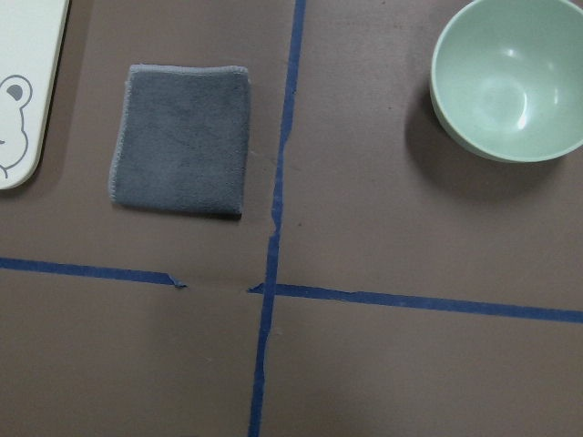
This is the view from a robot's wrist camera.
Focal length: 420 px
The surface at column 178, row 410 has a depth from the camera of 36.0 centimetres.
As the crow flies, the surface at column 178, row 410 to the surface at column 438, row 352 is 22.6 centimetres.
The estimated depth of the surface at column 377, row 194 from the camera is 36.7 centimetres.
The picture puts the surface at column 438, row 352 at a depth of 35.2 centimetres.
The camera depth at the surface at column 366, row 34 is 38.2 centimetres.
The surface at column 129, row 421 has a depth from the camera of 36.1 centimetres.
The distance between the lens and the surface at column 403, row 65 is 37.7 centimetres.
